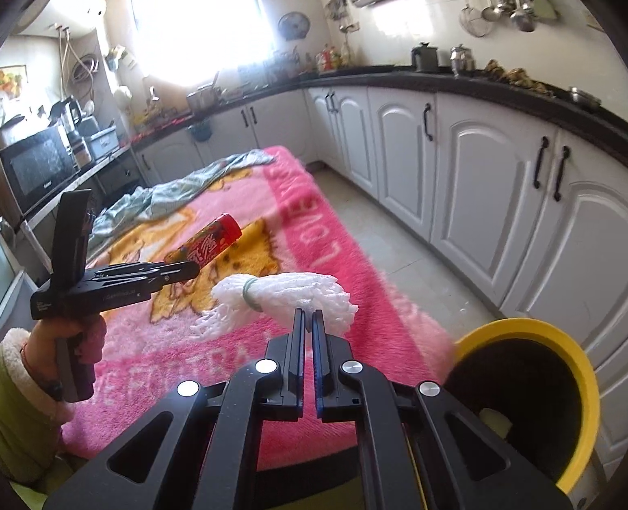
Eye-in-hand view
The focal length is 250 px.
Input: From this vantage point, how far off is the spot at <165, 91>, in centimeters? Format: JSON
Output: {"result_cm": 147.4}
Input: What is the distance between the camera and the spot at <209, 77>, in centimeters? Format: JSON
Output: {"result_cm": 156.6}
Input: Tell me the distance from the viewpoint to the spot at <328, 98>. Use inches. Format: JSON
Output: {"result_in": 48.5}
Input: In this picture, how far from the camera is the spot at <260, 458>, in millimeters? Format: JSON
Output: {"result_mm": 151}
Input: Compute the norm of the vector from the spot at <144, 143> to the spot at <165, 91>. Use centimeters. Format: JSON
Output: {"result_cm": 62.7}
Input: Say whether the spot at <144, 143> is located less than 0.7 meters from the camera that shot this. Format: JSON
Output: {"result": false}
